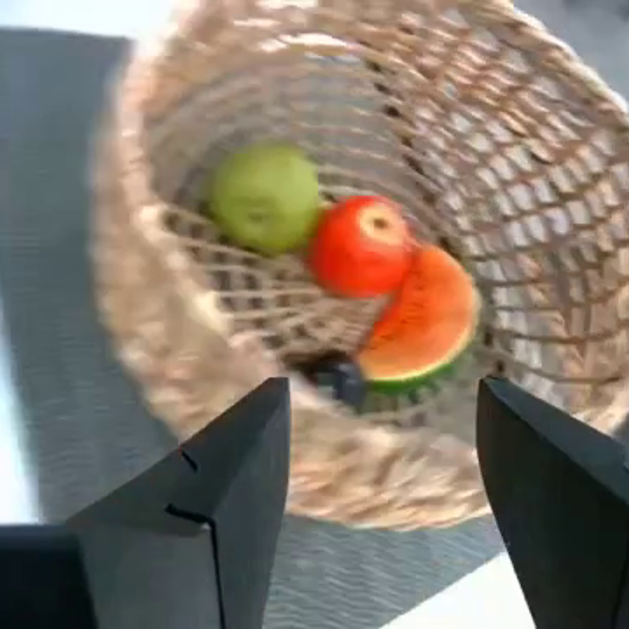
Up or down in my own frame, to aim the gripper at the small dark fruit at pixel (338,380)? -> down
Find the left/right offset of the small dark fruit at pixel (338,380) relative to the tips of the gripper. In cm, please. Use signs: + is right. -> -1.5
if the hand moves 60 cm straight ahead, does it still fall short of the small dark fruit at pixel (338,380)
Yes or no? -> No.
